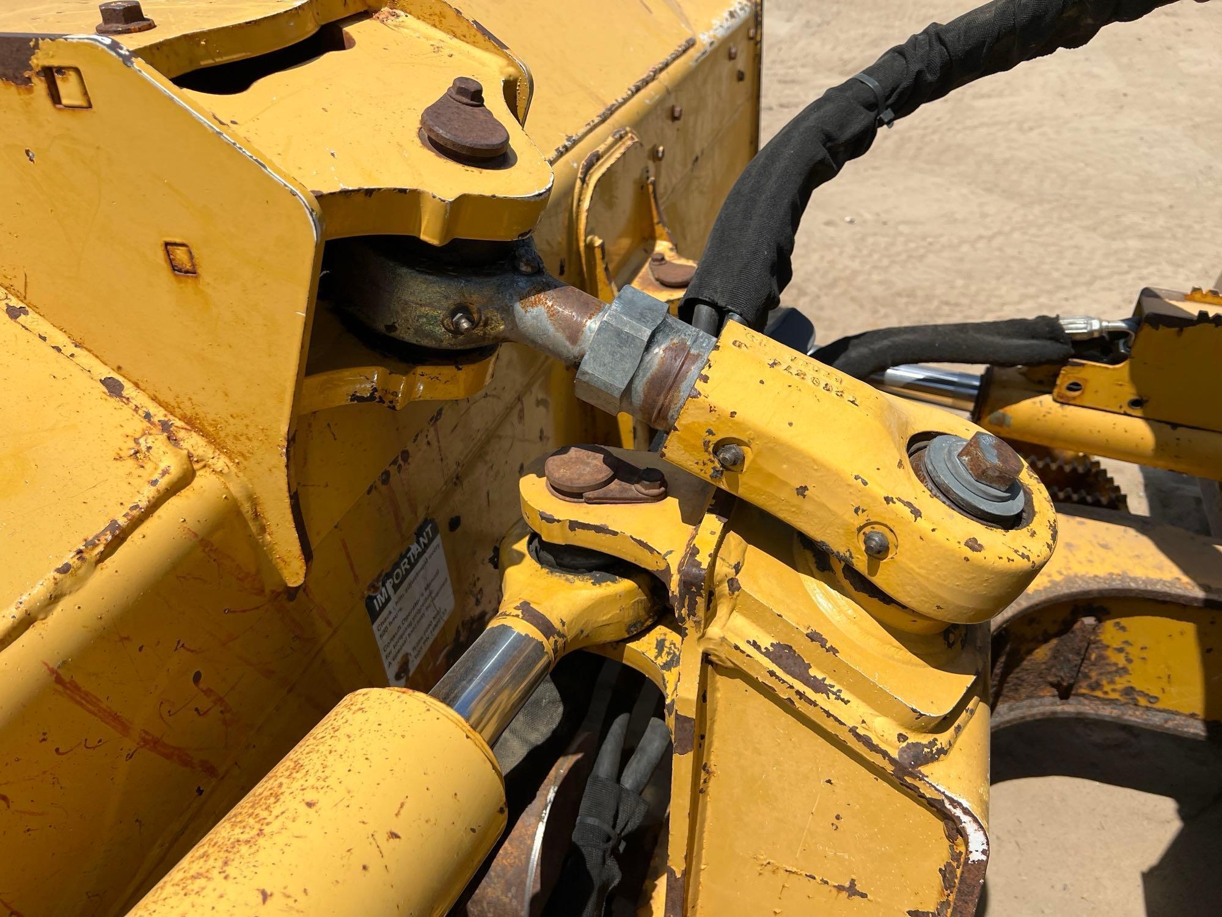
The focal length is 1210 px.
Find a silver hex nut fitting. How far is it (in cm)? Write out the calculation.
Position in the image: (617, 348)
Edges: (590, 403), (645, 293)
Span in the image = √((645 − 590)² + (403 − 293)²) = 123 px
Actual span ≈ 8.0 cm
Depth = focal length × actual span ÷ span in the image = 1210 × 8.0 ÷ 123 = 78.7 cm
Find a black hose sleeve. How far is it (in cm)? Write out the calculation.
Position in the image: (949, 345)
Edges: (812, 354), (1067, 337)
Span in the image = √((1067 − 812)² + (354 − 337)²) = 256 px
Actual span ≈ 26.8 cm
Depth = focal length × actual span ÷ span in the image = 1210 × 26.8 ÷ 256 = 126.7 cm
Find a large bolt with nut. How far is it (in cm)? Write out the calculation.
Position in the image: (975, 475)
Edges: (925, 446), (1025, 506)
Span in the image = √((1025 − 925)² + (506 − 446)²) = 117 px
Actual span ≈ 7.4 cm
Depth = focal length × actual span ÷ span in the image = 1210 × 7.4 ÷ 117 = 76.5 cm
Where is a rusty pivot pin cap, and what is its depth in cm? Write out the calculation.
Position in the image: (463, 125)
Edges: (437, 99), (495, 158)
Span in the image = √((495 − 437)² + (158 − 99)²) = 83 px
Actual span ≈ 5.1 cm
Depth = focal length × actual span ÷ span in the image = 1210 × 5.1 ÷ 83 = 74.3 cm
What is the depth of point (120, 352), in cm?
76.1
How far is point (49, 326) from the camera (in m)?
0.77
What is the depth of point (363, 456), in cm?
88.6
